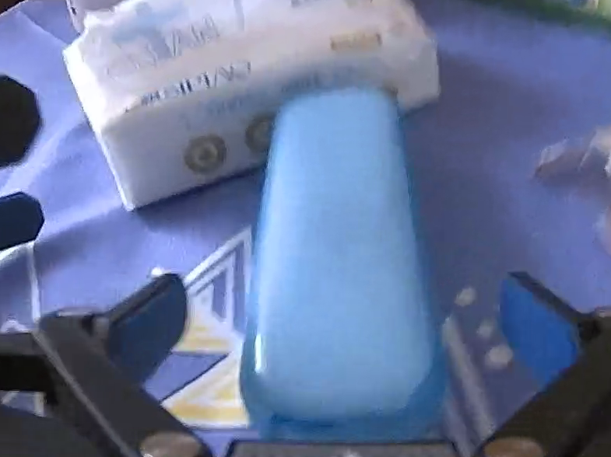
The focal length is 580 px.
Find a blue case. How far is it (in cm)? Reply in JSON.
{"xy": [342, 359], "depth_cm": 11.5}
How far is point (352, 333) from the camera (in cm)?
12.0
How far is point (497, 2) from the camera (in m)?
0.381
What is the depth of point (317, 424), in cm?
10.9
